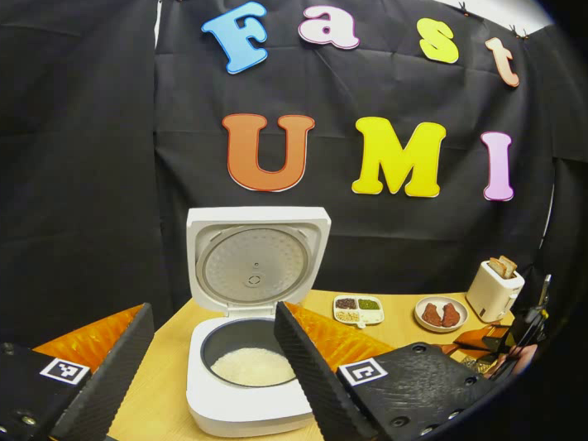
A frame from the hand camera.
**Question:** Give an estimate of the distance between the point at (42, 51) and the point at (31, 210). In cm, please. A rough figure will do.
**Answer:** Looks like 53 cm.

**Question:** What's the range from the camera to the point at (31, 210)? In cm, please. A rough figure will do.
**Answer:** Approximately 43 cm.

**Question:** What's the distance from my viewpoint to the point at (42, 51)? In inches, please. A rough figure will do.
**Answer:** Its depth is about 12 in.

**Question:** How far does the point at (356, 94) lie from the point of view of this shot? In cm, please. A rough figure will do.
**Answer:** Close to 75 cm.

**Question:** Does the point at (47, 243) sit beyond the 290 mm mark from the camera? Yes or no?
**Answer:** Yes.

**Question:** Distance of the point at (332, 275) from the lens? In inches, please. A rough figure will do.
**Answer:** The point at (332, 275) sits about 36 in away.

